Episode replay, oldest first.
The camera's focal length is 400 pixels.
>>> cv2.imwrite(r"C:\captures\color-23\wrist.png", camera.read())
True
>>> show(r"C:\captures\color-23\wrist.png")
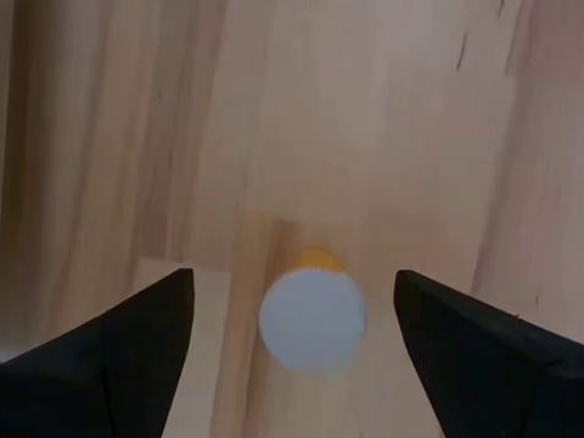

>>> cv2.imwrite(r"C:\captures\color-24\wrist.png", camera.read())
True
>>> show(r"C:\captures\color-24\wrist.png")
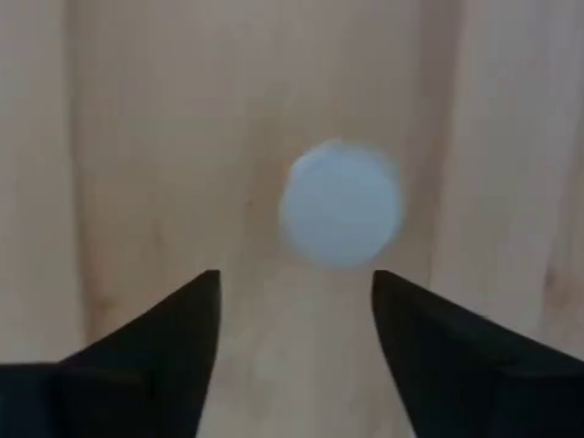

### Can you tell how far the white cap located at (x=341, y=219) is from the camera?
10.0 cm

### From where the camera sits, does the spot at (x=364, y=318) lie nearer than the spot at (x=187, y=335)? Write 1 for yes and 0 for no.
0

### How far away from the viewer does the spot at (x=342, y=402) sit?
17.6 cm

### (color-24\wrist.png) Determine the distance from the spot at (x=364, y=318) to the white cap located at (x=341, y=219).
8.1 cm

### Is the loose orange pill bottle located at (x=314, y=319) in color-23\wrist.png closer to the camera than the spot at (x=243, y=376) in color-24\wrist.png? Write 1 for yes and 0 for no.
1

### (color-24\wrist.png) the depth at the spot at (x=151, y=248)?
15.6 cm

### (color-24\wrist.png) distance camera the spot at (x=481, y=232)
16.3 cm

